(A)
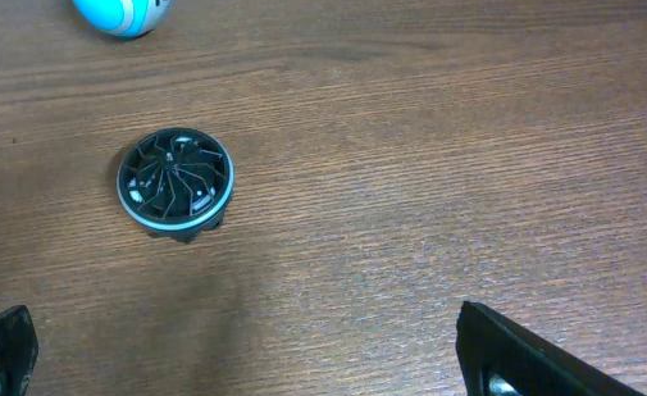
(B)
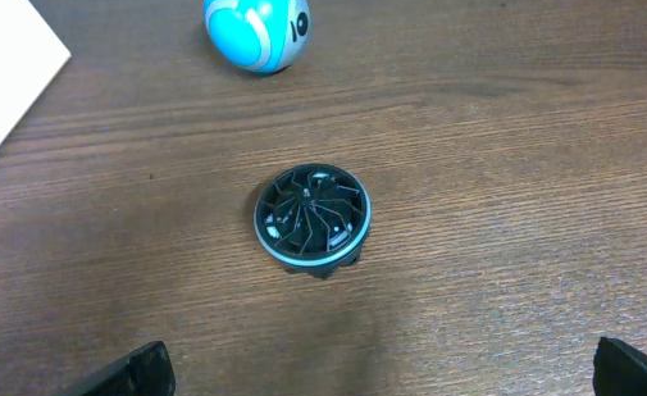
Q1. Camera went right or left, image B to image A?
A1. right

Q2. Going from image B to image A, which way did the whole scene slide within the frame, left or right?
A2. left

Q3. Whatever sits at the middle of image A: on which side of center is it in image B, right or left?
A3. right

